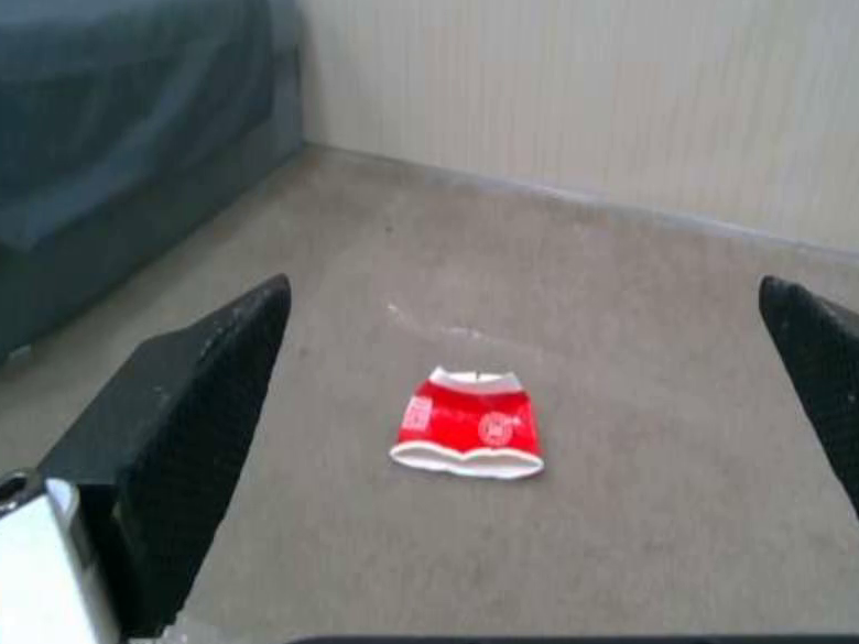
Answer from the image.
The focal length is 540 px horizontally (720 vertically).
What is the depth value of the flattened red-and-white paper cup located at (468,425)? ~0.623 m
